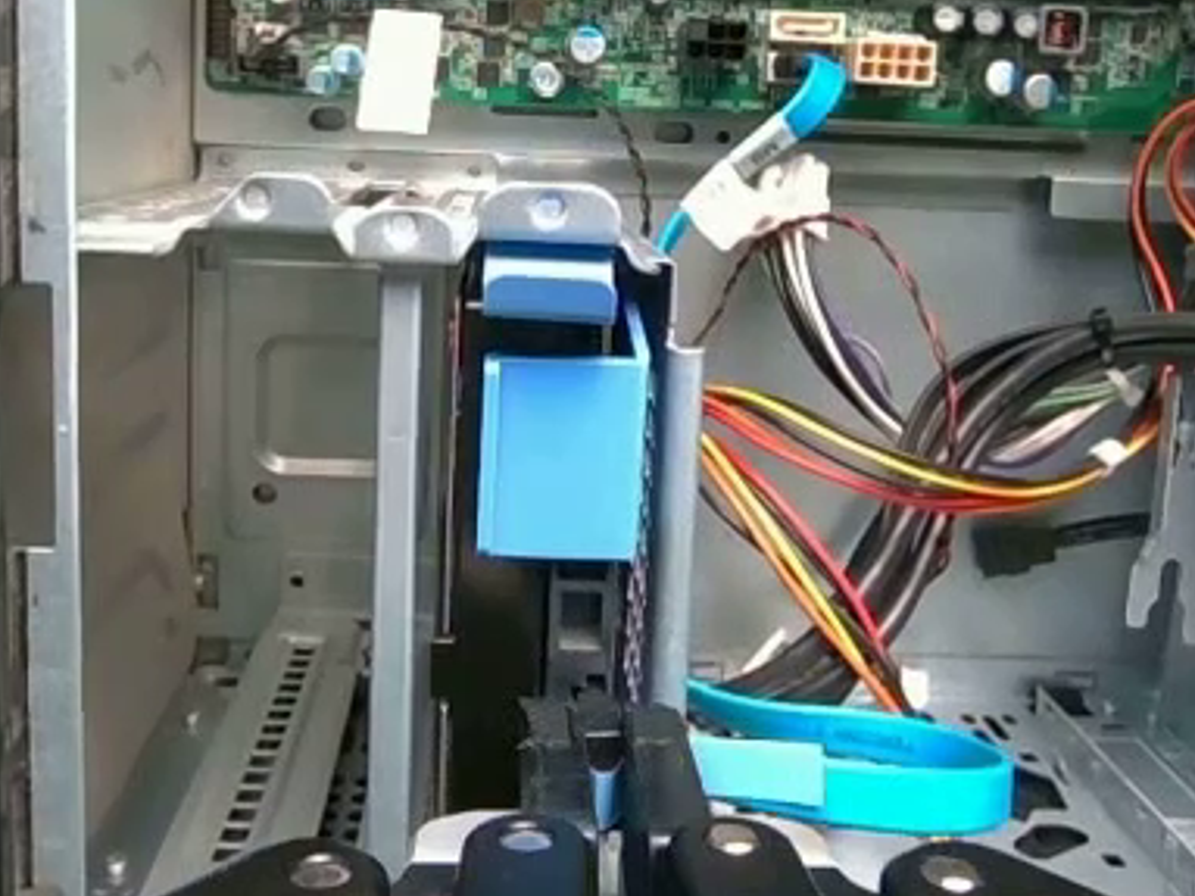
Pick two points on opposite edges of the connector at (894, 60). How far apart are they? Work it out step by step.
Actual size ≈ 2.1 cm
Edges: (850, 60), (937, 60)
Size in pixels = 937 − 850 = 87 px
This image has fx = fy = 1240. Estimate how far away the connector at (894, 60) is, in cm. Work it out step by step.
Distance from the camera = focal length × actual size ÷ size in pixels = 1240 × 2.1 ÷ 87 = 29.9 cm
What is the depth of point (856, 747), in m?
0.21
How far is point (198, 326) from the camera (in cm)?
31.0
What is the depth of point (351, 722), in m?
0.28
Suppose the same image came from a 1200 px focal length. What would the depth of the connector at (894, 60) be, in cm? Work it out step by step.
Distance from the camera = focal length × actual size ÷ size in pixels = 1200 × 2.1 ÷ 87 = 29.0 cm
